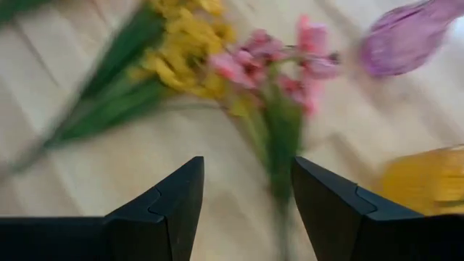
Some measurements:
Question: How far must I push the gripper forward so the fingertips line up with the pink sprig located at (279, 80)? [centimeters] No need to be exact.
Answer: 12 cm.

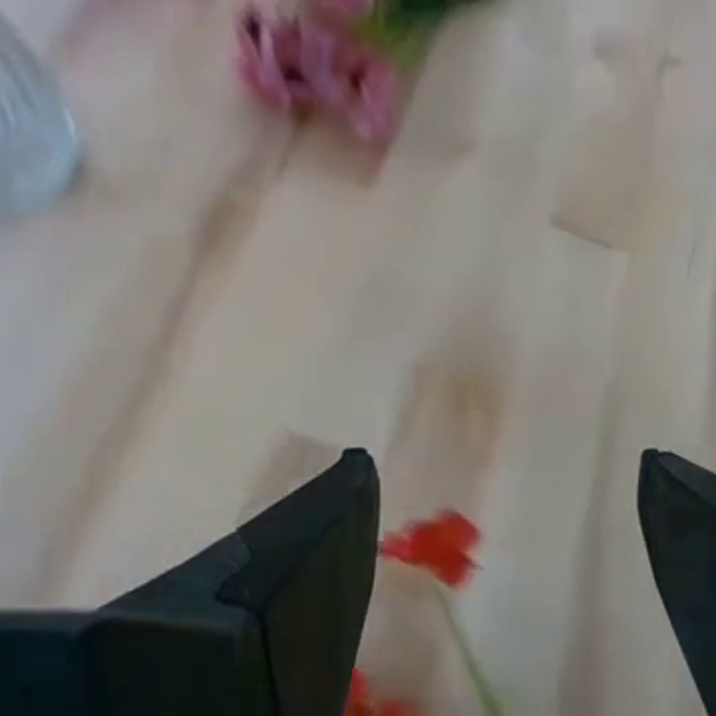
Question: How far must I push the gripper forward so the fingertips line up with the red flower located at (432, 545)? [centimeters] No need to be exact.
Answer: 11 cm.

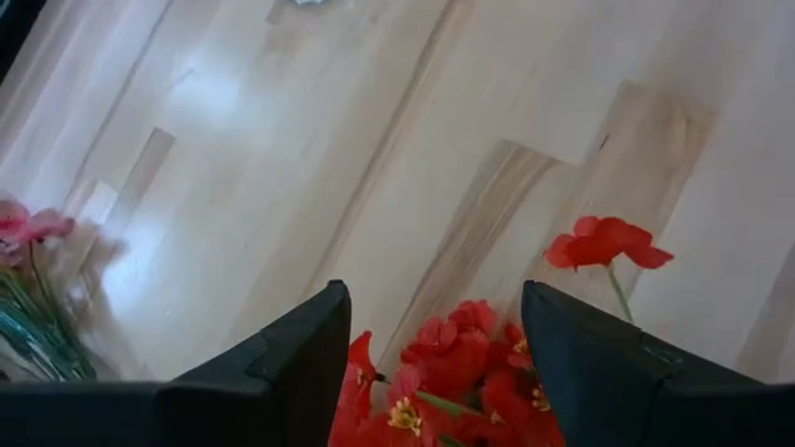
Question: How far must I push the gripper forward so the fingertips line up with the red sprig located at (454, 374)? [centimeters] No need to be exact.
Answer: 4 cm.

